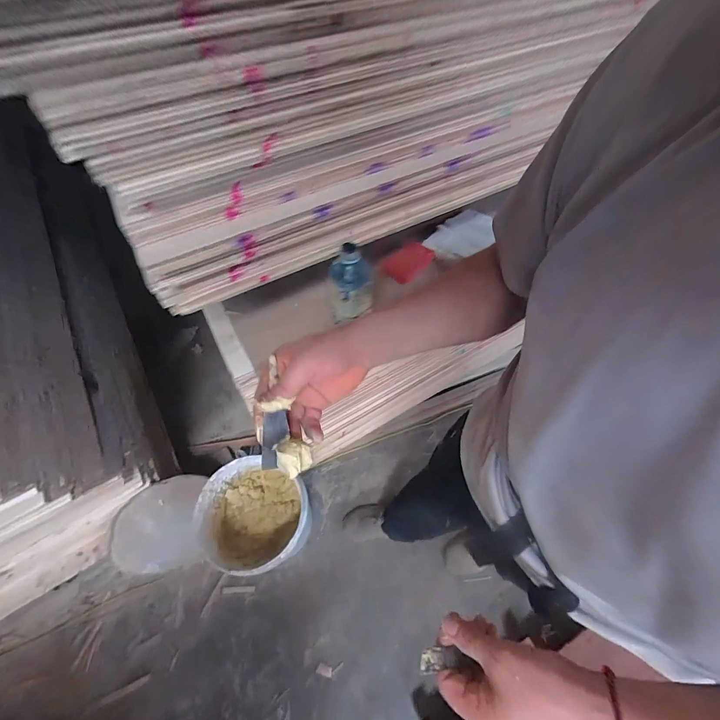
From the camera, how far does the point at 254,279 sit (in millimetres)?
515

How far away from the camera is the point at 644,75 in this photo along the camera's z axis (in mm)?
179

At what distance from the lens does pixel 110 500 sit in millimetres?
982

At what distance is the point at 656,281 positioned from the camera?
172 millimetres

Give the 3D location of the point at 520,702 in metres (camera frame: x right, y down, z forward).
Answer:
(0.137, 0.292, 0.286)

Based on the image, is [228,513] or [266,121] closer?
[266,121]

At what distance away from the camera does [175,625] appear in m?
1.110

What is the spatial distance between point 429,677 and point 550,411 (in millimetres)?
1269

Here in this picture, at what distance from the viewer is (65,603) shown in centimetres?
112.4

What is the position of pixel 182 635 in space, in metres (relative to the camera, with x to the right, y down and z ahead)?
(-0.576, 0.894, 1.094)

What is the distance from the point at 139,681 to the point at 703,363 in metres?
1.556

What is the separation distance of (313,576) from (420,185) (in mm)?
1134

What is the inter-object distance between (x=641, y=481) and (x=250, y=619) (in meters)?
1.312

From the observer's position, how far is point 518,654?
307 mm

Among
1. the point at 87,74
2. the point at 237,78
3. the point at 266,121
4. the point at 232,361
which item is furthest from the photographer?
the point at 232,361

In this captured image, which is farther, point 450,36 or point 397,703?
point 397,703

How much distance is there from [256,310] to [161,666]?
1188mm

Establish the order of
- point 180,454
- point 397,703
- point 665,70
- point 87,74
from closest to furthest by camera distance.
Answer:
1. point 665,70
2. point 87,74
3. point 397,703
4. point 180,454

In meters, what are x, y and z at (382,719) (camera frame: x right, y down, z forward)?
(0.067, 1.075, 1.007)

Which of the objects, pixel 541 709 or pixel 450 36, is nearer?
pixel 541 709

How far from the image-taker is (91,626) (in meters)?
1.099

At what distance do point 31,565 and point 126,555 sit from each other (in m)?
0.283

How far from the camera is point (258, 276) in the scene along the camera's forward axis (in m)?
0.516
